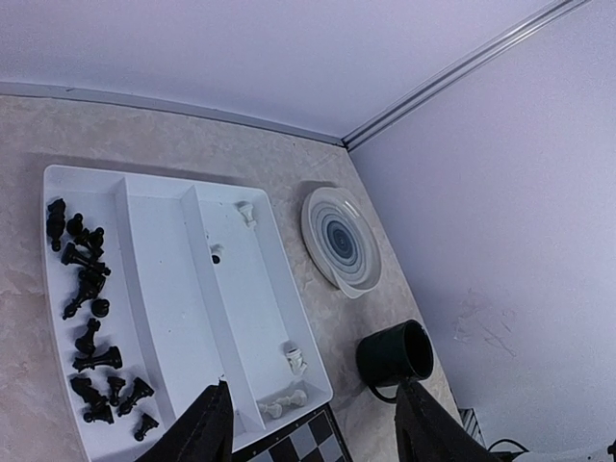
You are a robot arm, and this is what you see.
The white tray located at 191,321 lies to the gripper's left.
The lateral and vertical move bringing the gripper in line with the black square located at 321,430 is 0.014 m right and 0.268 m down.
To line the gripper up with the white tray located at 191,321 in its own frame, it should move 0.115 m left and 0.128 m down.
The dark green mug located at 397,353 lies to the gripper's right.
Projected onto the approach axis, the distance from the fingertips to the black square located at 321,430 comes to 0.146 m.
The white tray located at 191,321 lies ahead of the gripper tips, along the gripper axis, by 0.178 m.
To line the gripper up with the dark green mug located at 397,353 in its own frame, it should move 0.117 m right and 0.245 m down.
